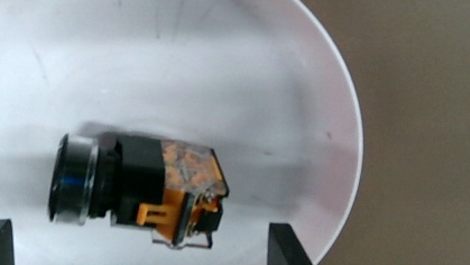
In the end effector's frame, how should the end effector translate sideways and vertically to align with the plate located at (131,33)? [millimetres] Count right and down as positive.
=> -6, -75
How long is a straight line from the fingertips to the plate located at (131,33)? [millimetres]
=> 79
